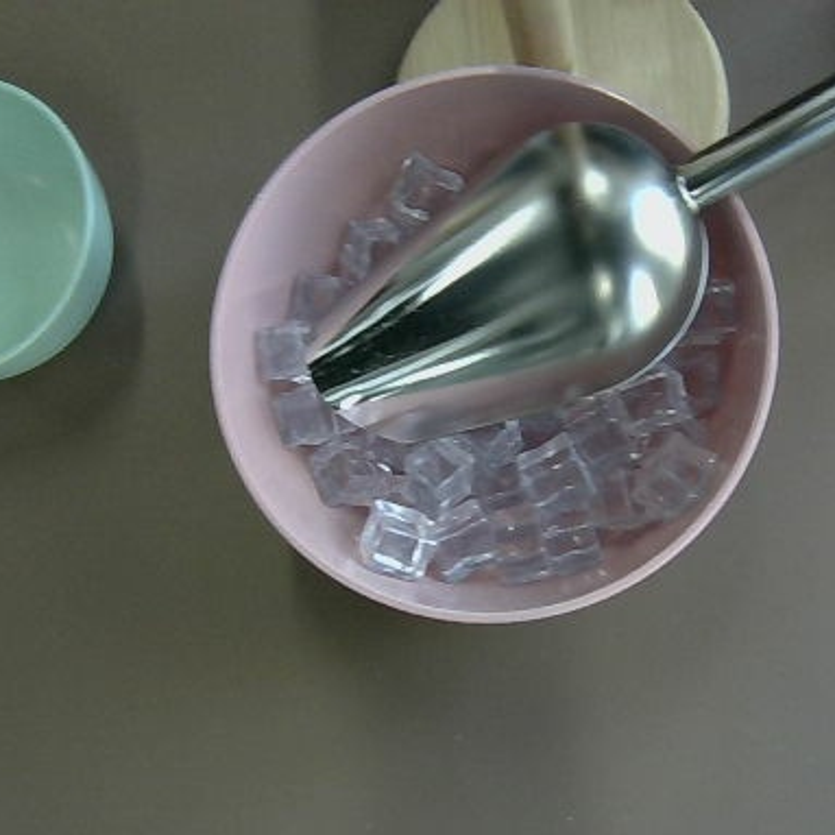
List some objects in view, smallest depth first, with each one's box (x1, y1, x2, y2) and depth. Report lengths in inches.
- clear ice cube: [632, 429, 717, 521], 14.5 in
- clear ice cube: [682, 279, 737, 344], 14.6 in
- clear ice cube: [617, 362, 693, 438], 14.8 in
- clear ice cube: [360, 499, 434, 580], 15.0 in
- pink bowl: [211, 68, 778, 624], 15.0 in
- clear ice cube: [560, 390, 634, 477], 15.0 in
- clear ice cube: [255, 320, 312, 382], 15.1 in
- clear ice cube: [406, 436, 475, 515], 15.1 in
- clear ice cube: [517, 432, 595, 506], 15.1 in
- clear ice cube: [432, 499, 495, 584], 15.2 in
- clear ice cube: [488, 501, 549, 584], 15.2 in
- clear ice cube: [270, 379, 336, 447], 15.3 in
- clear ice cube: [310, 434, 392, 508], 15.3 in
- clear ice cube: [290, 275, 347, 329], 15.4 in
- clear ice cube: [390, 153, 464, 231], 15.7 in
- clear ice cube: [340, 218, 401, 286], 15.9 in

